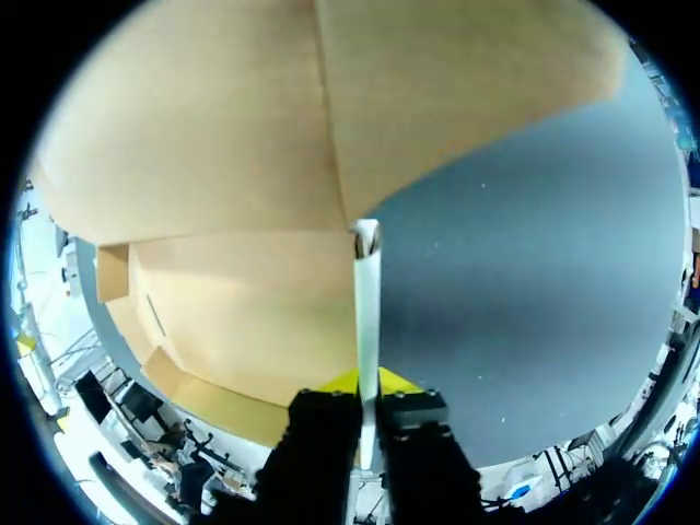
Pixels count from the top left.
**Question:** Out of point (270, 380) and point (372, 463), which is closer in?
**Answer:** point (270, 380)

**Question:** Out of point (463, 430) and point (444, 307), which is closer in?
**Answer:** point (444, 307)

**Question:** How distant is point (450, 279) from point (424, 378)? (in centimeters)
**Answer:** around 6.8 cm

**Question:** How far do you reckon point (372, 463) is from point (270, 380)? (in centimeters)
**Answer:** around 13.6 cm

